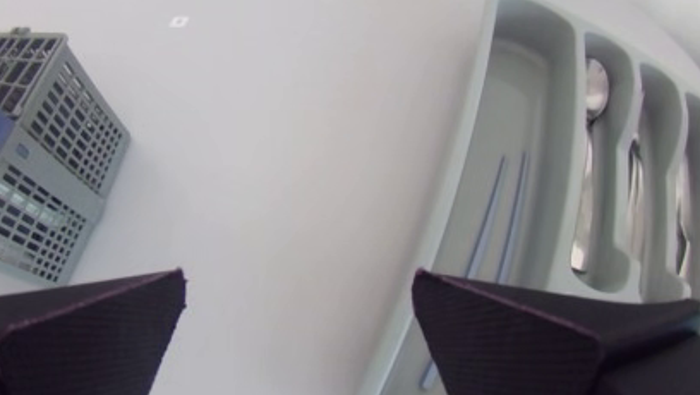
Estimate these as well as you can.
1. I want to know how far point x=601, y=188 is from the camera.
It's 27.5 cm away.
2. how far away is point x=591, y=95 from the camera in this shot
Depth: 29.4 cm.
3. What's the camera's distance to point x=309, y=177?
Somewhere near 27.4 cm.
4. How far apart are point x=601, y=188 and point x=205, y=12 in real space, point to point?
About 39.7 cm, straight-line.
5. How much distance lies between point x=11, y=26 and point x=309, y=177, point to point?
Around 48.2 cm.
